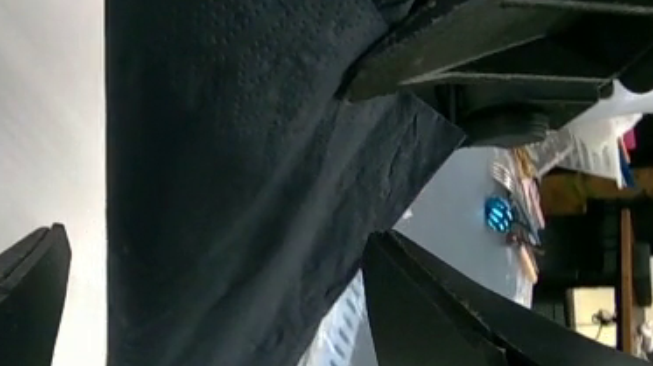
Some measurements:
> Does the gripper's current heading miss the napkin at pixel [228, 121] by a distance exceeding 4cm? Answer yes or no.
no
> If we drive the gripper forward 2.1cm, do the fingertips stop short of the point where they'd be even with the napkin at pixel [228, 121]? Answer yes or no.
no
